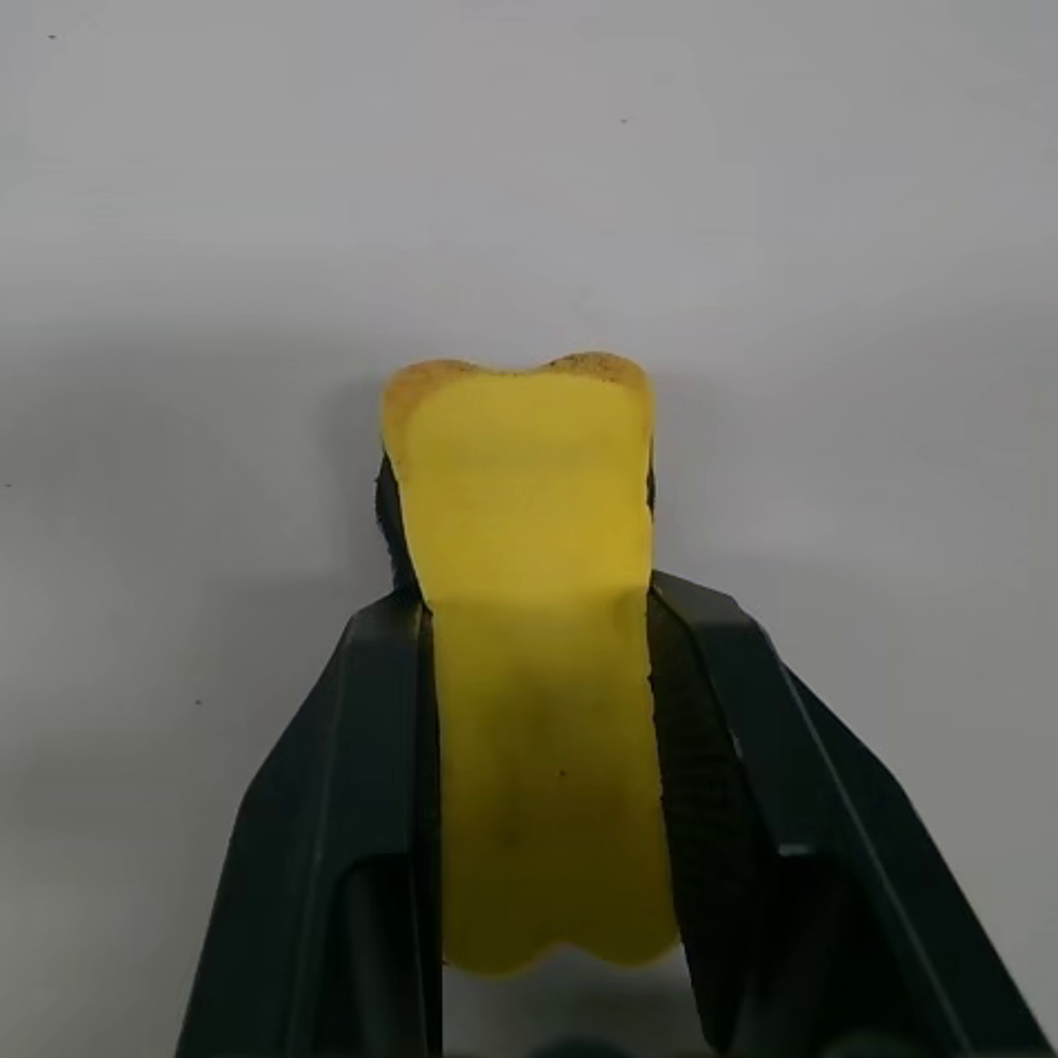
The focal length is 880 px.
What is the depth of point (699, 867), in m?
0.074
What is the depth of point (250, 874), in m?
0.062
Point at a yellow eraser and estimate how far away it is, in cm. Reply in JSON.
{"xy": [547, 670], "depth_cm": 8.8}
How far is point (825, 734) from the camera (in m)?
0.069
